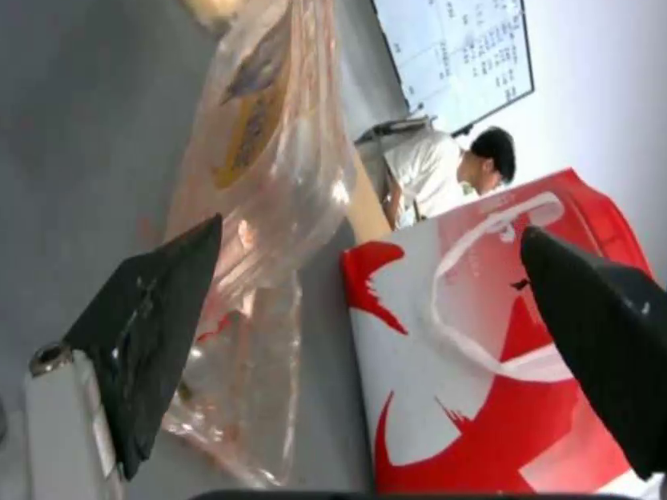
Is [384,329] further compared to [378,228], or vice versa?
[378,228]

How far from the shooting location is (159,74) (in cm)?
25.6

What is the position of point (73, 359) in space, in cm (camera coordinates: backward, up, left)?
(-7.5, -1.6, 5.0)

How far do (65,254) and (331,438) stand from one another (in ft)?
0.818

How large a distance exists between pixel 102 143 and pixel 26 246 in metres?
0.061

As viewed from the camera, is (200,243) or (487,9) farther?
(487,9)

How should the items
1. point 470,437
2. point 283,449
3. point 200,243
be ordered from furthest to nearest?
point 470,437
point 283,449
point 200,243

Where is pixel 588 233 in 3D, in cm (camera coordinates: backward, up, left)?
(-31.5, 1.0, -21.1)

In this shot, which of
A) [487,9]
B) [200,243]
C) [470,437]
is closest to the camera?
[200,243]

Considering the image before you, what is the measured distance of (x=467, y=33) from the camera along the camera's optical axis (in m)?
2.883

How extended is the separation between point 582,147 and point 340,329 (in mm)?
3581

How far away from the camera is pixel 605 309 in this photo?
90mm

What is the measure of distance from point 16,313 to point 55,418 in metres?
0.102

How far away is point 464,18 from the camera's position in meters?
2.818

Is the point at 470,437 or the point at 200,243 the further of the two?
the point at 470,437

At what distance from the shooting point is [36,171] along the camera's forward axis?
163 mm

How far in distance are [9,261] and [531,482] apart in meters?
0.359

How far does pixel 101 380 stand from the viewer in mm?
76

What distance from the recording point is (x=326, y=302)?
42.6cm

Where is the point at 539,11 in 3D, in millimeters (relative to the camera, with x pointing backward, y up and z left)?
(-2674, 1262, -1451)

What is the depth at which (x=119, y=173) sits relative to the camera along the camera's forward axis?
20.3 centimetres

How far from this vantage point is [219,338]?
240 millimetres

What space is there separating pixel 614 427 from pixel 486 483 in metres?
0.275
